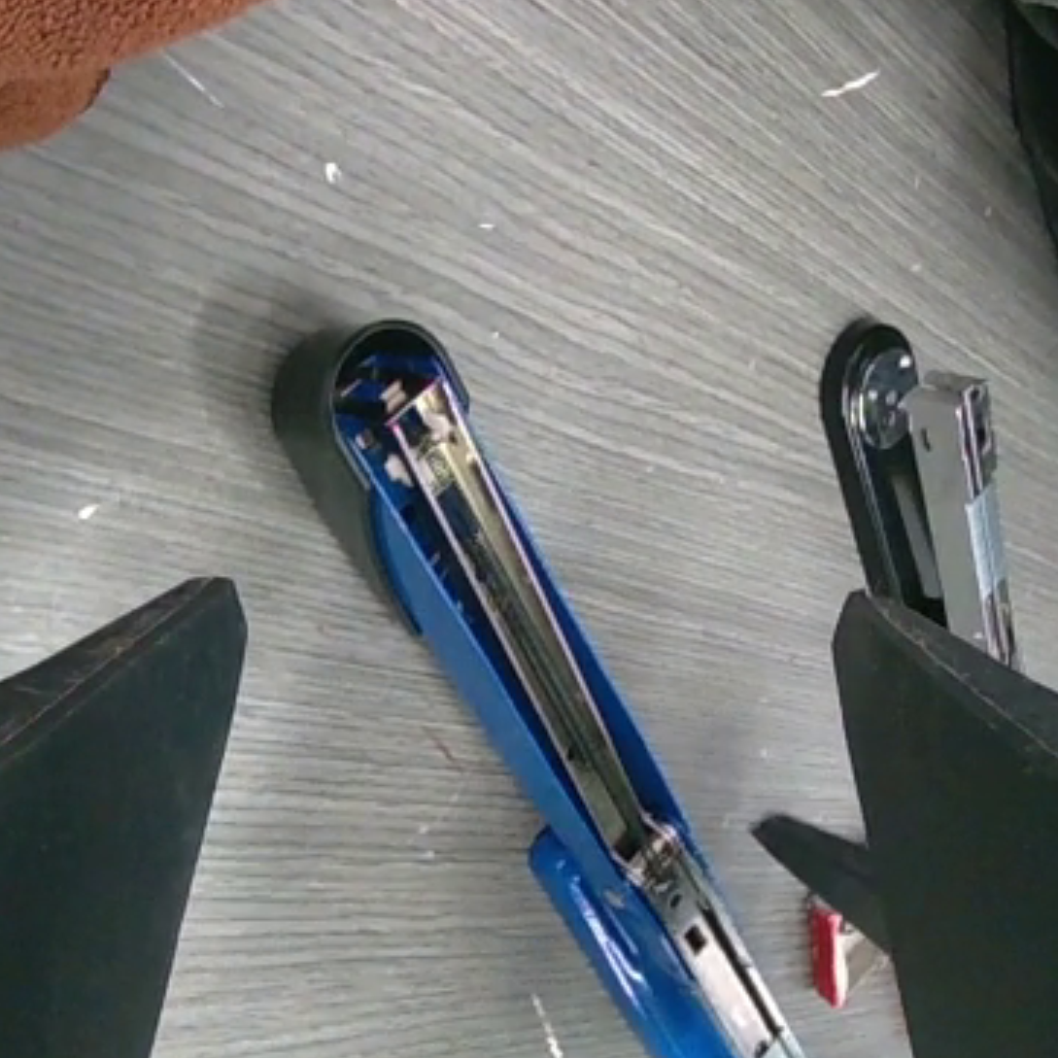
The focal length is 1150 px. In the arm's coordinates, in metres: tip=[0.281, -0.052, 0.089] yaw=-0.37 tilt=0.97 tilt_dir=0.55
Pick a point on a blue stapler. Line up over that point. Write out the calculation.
Blue stapler: pixel (371, 426)
Going straight down, the gripper lands at: (253, 514)
Offset right in the picture ≈ 0.009 m
Offset up in the picture ≈ 0.018 m
Picture right, in the arm's axes = (cos(yaw), sin(yaw)) = (cos(-0.37), sin(-0.37)) = (0.932, -0.362)
Picture up, in the arm's axes = (-sin(yaw), cos(yaw)) = (0.362, 0.932)
Move = offset right · picture right + offset up · picture up = 0.009 · (0.932, -0.362) + 0.018 · (0.362, 0.932) = (0.015, 0.014) m
New position = tip + move = (0.281, -0.052) + (0.015, 0.014) = (0.296, -0.038) m
Length of the move = √(0.015² + 0.014²) = 0.021 m
Lined up before the move (within 0.02 m)? 0.021 ≥ 0.02, so no
